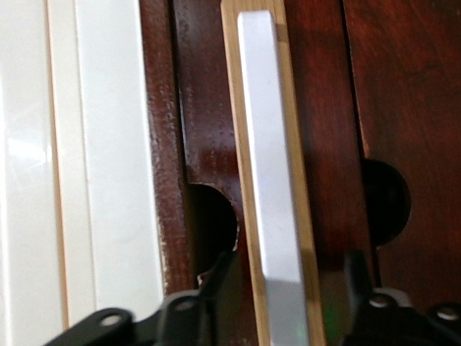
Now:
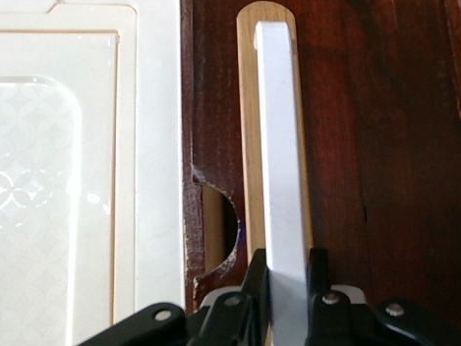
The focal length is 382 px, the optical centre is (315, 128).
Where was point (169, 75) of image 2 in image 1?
[123, 13]
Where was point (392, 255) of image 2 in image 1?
[448, 250]
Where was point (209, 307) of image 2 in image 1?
on the gripper
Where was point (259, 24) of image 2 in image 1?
moved
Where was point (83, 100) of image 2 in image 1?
[2, 56]
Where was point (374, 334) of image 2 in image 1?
on the gripper
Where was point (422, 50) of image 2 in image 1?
out of view
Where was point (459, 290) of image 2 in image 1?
out of view
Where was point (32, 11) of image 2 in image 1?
out of view
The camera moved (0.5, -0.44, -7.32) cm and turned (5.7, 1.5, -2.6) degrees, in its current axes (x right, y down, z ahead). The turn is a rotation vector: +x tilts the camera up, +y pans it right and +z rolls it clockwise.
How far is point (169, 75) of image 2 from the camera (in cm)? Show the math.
In image 1: (123, 13)
Lens distortion: small
Corrected for the turn = (123, 13) rotated by (-5.7, -1.5, 2.6) degrees = (120, 44)
Shift in x = 120 - 169 = -49 px
Pixels from centre = 120 - 315 = -195 px
Depth = (focal length * move right - pixels from centre * move ahead) / shift = (382 * 0.5 - (-195) * (-7.32)) / (-49) = (191 - 1427.4) / (-49) = -1236.4 / (-49) = 25.2 cm
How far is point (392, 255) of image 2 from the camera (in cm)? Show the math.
In image 1: (448, 250)
Lens distortion: small
Corrected for the turn = (448, 250) rotated by (-5.7, -1.5, 2.6) degrees = (435, 298)
Shift in x = 435 - 392 = 43 px
Pixels from centre = 435 - 315 = 120 px
Depth = (focal length * move right - pixels from centre * move ahead) / shift = (382 * 0.5 - 120 * (-7.32)) / 43 = (191 - (-878.4)) / 43 = 1069.4 / 43 = 24.9 cm
